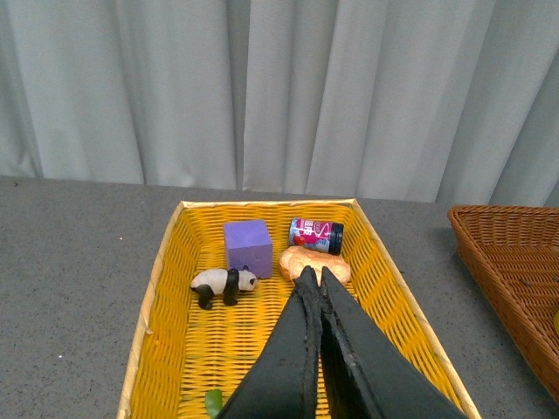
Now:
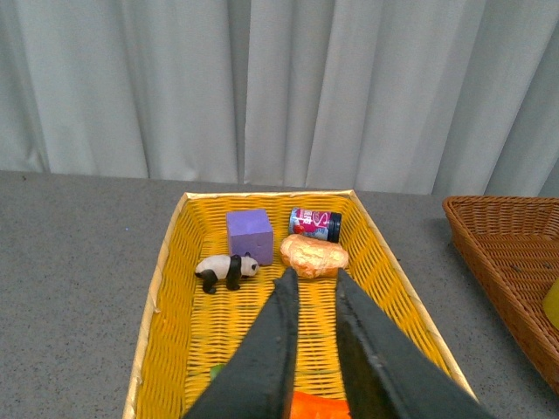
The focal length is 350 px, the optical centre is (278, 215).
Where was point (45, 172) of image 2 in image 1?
[38, 177]
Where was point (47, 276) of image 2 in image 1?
[36, 289]
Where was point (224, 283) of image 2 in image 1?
[220, 298]
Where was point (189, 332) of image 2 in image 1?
[184, 352]
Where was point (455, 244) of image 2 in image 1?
[461, 256]
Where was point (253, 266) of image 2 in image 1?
[251, 281]
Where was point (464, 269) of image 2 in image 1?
[470, 282]
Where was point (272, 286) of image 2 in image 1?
[271, 301]
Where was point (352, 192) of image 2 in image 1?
[354, 201]
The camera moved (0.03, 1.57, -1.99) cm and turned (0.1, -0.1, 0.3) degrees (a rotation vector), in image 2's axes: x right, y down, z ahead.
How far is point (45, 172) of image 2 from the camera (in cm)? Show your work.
In image 1: (38, 177)
Lens distortion: small
Without the rotation = (38, 177) rotated by (-0.1, 0.1, -0.3) degrees = (39, 179)
Shift in y = 179 - 172 = 7 px, too small to triangulate
Estimated depth: about 71.8 cm
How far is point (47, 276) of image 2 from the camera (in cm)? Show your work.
In image 1: (36, 289)
Lens distortion: small
Without the rotation = (36, 289) rotated by (-0.1, 0.1, -0.3) degrees = (37, 291)
Shift in y = 291 - 276 = 15 px
Pixels from centre = 291 - 215 = 76 px
Depth = (focal length * move down - pixels from centre * move ahead) / shift = (350 * 1.57 - 76 * (-1.99)) / 15 = (549.5 - (-151.24)) / 15 = 700.74 / 15 = 46.7 cm
